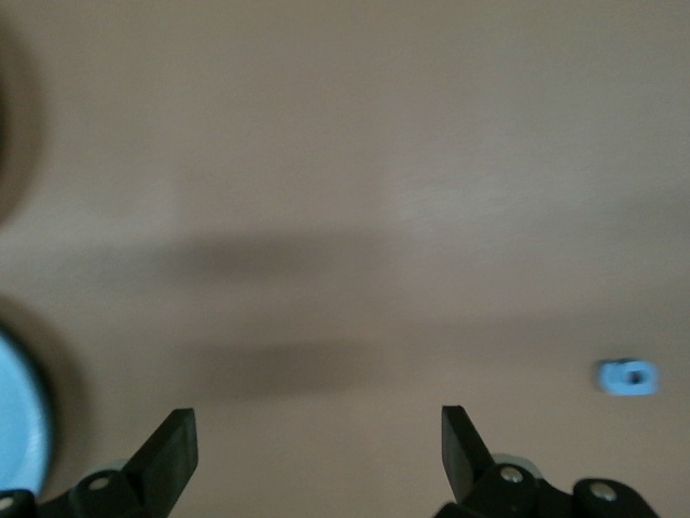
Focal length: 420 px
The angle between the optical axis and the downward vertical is 5°.
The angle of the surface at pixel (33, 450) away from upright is 67°.
